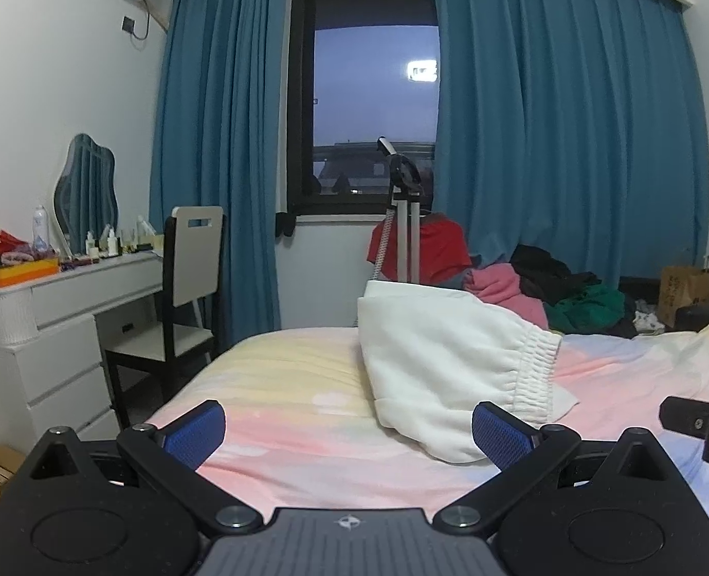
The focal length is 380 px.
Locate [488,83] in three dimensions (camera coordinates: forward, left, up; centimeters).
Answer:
(167.8, -67.1, 103.7)

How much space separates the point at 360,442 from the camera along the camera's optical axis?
453mm

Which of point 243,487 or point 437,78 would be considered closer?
point 243,487

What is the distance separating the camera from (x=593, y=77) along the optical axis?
61.19 inches

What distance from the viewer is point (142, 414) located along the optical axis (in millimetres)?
1765

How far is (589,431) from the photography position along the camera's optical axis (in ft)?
1.455

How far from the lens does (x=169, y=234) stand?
4.363 ft

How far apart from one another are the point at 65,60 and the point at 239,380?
6.192 ft

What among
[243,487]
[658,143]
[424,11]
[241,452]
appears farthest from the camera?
[424,11]

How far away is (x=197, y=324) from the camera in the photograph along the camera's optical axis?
2063 mm

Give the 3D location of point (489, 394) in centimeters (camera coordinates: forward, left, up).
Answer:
(44.2, -16.5, -12.7)

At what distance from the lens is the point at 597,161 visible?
164.9 centimetres

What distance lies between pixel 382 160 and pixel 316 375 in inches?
66.68

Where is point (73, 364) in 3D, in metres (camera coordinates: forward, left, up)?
(1.058, 0.961, -0.248)

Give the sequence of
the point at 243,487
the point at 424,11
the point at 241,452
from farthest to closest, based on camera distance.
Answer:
the point at 424,11 > the point at 241,452 > the point at 243,487

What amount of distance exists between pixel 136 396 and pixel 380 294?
195.7 cm

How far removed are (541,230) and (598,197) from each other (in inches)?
14.93

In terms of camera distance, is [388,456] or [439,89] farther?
[439,89]

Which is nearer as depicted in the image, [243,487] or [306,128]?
[243,487]

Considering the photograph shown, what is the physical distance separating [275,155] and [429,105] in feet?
2.891

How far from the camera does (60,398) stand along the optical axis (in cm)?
97.8

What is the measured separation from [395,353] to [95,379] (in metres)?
1.196

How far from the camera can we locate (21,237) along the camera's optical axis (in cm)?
120.8
